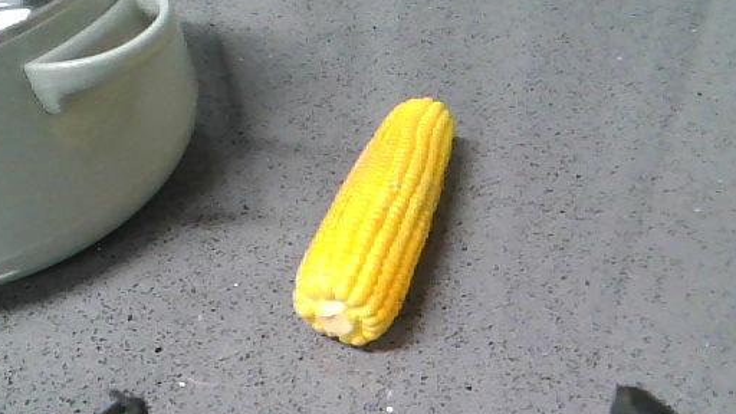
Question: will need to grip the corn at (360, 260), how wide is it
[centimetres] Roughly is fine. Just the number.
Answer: 5

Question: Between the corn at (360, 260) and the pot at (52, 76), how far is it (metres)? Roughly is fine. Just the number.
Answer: 0.15

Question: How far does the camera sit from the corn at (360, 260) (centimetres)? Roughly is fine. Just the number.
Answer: 31

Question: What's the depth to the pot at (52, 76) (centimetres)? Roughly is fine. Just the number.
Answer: 29

